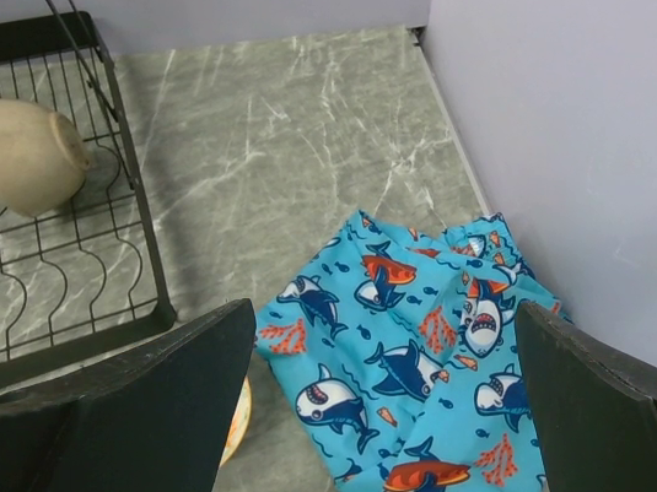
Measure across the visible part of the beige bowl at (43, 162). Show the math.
Real size ≈ 9.9 cm
Edges: (43, 107), (43, 211)
Size in the image = 211 − 107 = 104 px
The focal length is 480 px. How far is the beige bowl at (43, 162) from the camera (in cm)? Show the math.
Distance from the camera = focal length × real size ÷ size in the image = 480 × 9.9 ÷ 104 = 45.7 cm
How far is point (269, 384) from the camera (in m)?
0.463
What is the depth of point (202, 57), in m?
0.641
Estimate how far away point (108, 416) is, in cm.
7.6
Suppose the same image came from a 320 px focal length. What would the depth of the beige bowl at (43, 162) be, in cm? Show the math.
Distance from the camera = focal length × real size ÷ size in the image = 320 × 9.9 ÷ 104 = 30.5 cm
